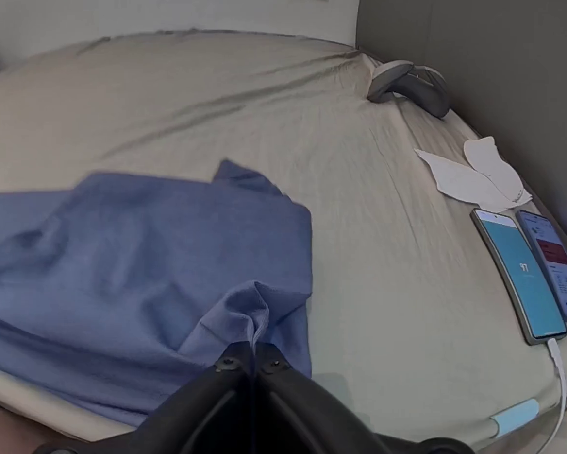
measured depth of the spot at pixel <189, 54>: 661mm
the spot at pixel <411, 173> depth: 300mm
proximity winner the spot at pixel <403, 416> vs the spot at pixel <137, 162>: The spot at pixel <403, 416>
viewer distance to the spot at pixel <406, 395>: 136mm
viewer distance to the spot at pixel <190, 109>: 360mm
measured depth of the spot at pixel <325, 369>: 145mm
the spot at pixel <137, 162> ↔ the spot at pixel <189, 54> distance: 601mm
